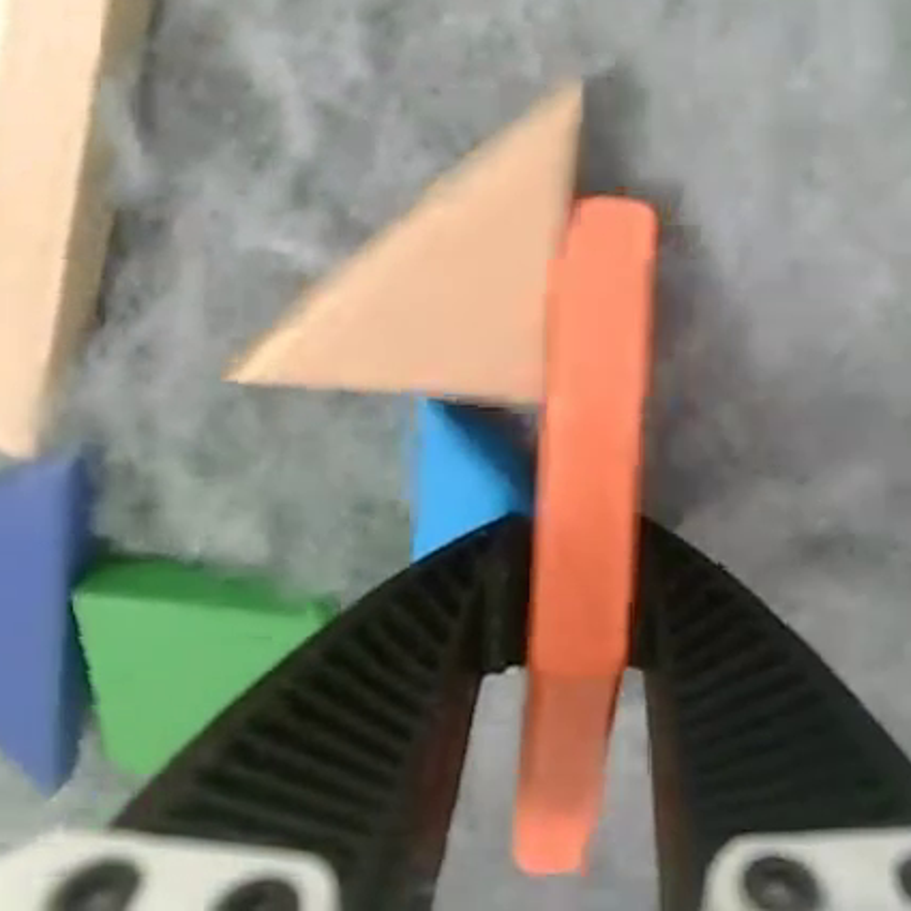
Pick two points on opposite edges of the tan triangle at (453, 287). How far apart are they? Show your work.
Actual size ≈ 2.4 cm
Endpoints: (396, 221), (541, 389)
Apparent size = sqrt((541 - 396)^2 + (389 - 221)^2) = 222 px
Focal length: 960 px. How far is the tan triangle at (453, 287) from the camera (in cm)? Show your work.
Depth = focal length * actual size / apparent size = 960 * 2.4 / 222 = 10.4 cm
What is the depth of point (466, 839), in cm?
15.9
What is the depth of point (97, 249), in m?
0.111
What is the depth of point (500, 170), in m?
0.094
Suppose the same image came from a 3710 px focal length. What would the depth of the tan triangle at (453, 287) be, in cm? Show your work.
Depth = focal length * actual size / apparent size = 3710 * 2.4 / 222 = 40.1 cm
